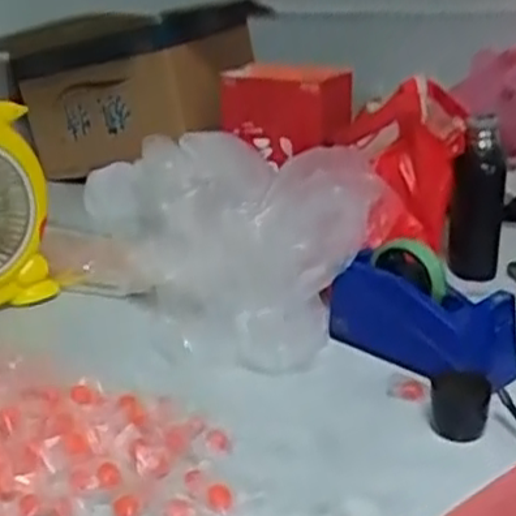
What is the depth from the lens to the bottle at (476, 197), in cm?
107.8
